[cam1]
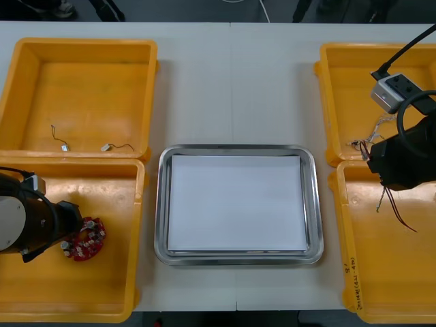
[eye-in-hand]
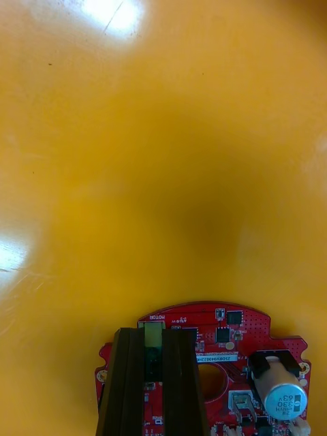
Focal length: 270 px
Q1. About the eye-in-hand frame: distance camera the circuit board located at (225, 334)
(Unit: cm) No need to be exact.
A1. 11 centimetres

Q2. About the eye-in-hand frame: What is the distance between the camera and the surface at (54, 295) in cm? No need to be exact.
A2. 10 centimetres

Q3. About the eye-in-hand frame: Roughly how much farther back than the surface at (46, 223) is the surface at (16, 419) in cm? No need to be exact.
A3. 4 centimetres

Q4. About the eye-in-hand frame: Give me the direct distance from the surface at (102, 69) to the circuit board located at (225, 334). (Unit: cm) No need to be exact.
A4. 11 centimetres

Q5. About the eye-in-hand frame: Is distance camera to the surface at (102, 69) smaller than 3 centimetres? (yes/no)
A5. No

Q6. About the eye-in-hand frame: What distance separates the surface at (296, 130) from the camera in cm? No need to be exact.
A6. 8 centimetres

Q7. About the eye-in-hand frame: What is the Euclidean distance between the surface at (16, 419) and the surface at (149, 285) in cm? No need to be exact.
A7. 10 centimetres

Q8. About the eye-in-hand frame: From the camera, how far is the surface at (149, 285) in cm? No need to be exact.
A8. 10 centimetres

